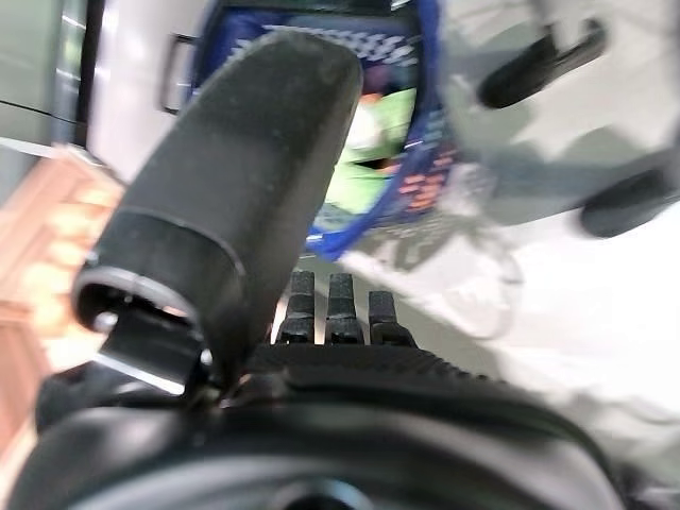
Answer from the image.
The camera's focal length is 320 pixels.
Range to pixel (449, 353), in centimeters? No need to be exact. Approx. 64 cm
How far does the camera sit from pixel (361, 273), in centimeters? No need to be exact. Approx. 76 cm
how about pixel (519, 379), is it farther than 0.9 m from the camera No
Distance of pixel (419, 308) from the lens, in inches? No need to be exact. Approx. 27 in
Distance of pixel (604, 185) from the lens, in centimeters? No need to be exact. Approx. 50 cm
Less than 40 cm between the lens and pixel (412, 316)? No
